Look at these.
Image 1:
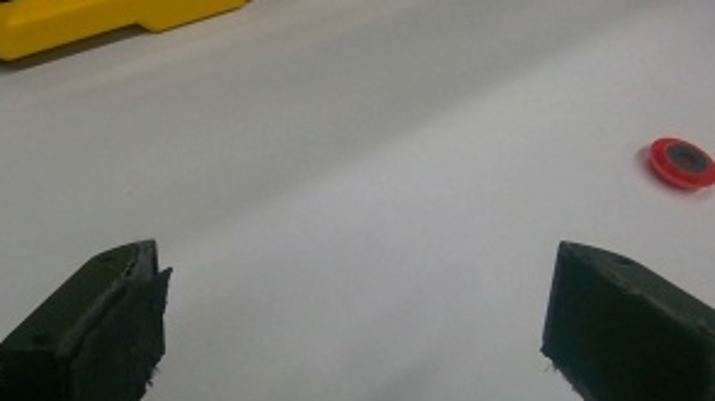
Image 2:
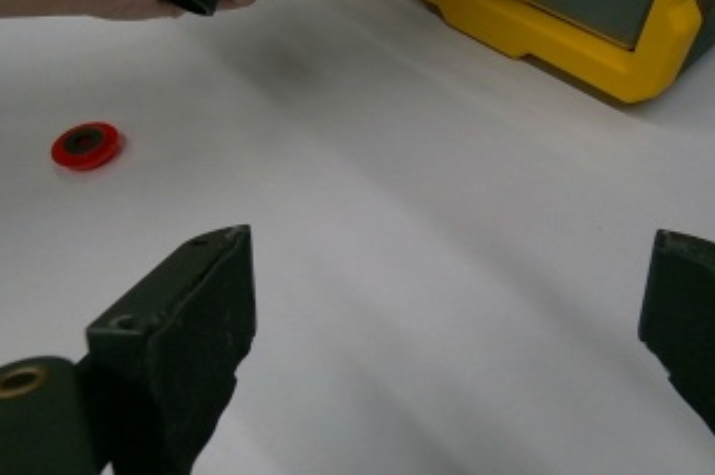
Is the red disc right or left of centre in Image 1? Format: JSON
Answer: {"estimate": "right"}
